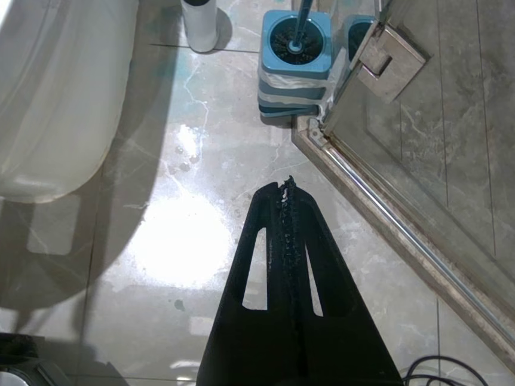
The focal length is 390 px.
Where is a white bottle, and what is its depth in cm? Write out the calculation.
Pixel: (201, 23)
Opposite edges: (184, 26), (216, 24)
Size in the image = sqrt((216 - 184)^2 + (26 - 24)^2) = 32 px
Real size ≈ 5.5 cm
Depth = focal length * real size / size in the image = 390 * 5.5 / 32 = 67.0 cm
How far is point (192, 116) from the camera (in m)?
0.70
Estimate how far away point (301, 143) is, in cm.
68.3
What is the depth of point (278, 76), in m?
0.56
